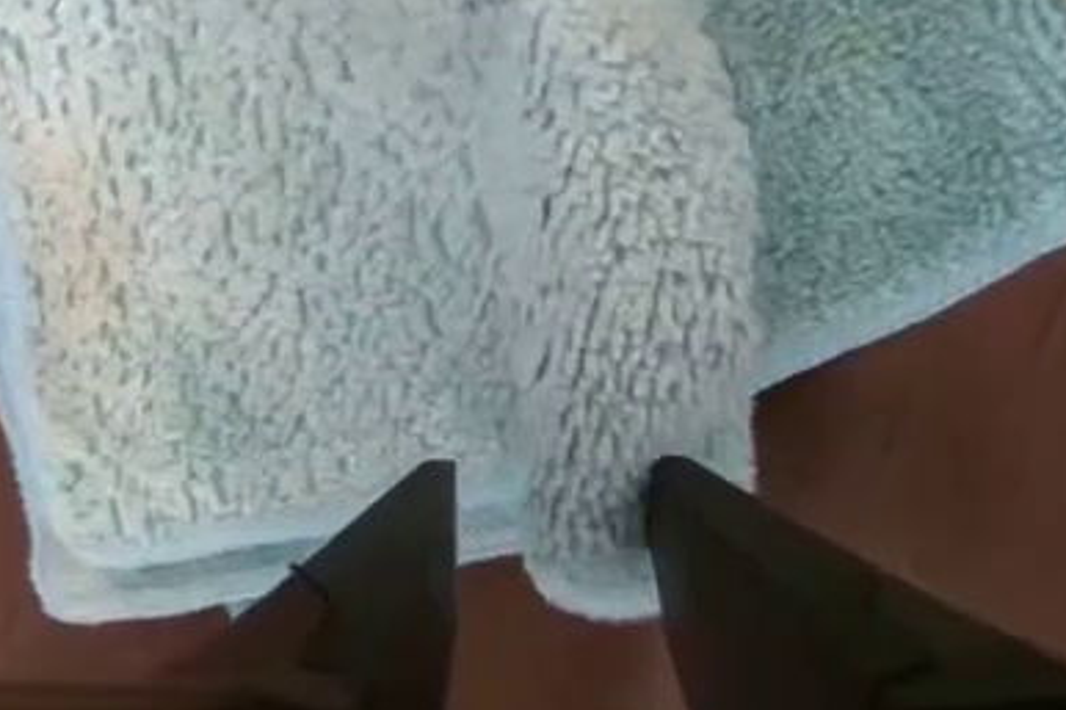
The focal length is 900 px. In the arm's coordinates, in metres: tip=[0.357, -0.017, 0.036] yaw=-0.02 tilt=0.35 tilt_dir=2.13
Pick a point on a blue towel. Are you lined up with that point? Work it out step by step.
Blue towel: pixel (410, 172)
Where the gripper would land: (554, 483)
Error right in the image ≈ -0.024 m
Error up in the image ≈ 0.042 m
Image right, in the arm's axes = (cos(yaw), sin(yaw)) = (cos(-0.02), sin(-0.02)) = (1.000, -0.020)
Image up, in the arm's axes = (-sin(yaw), cos(yaw)) = (0.020, 1.000)
Move = error right × image right + error up × image up = -0.024 × (1.000, -0.020) + 0.042 × (0.020, 1.000) = (-0.023, 0.042) m
New position = tip + move = (0.357, -0.017) + (-0.023, 0.042) = (0.334, 0.025) m
Distance to move = √((-0.023)² + 0.042²) = 0.048 m
Lined up (within 0.02 m)? 0.048 ≥ 0.02, so no
